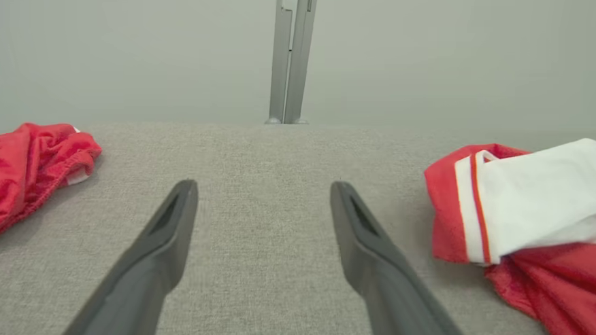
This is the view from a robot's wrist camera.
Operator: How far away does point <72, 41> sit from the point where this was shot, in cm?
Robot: 60.1 cm.
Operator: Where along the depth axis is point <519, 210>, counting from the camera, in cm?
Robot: 22.9 cm.
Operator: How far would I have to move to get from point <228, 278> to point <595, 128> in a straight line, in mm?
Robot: 1100 mm.
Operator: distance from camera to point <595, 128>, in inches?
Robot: 36.9 in.
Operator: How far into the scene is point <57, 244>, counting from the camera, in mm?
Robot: 220 mm.
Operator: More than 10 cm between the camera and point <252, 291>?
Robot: Yes.
